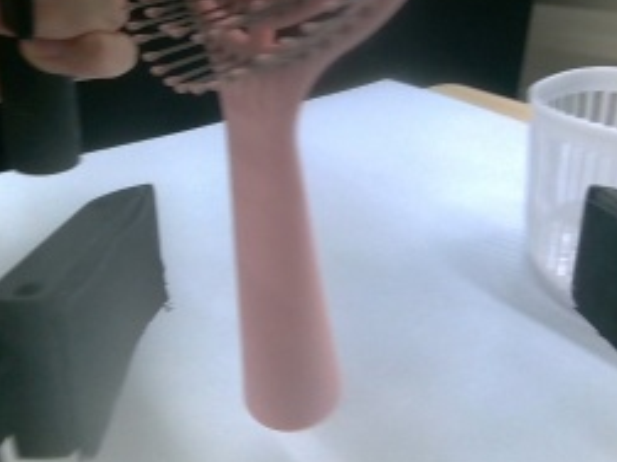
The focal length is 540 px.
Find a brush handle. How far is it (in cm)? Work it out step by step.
Position in the image: (291, 382)
Edges: (237, 261), (313, 255)
Apparent span = √((313 - 237)² + (261 - 255)²) = 76 px
Physical span ≈ 1.9 cm
Distance from the camera = focal length · physical span / apparent span = 540 · 1.9 / 76 = 13.5 cm
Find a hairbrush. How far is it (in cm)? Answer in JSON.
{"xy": [251, 13], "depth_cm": 10.7}
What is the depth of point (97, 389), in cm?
7.6
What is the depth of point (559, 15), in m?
1.54
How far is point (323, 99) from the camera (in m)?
0.58
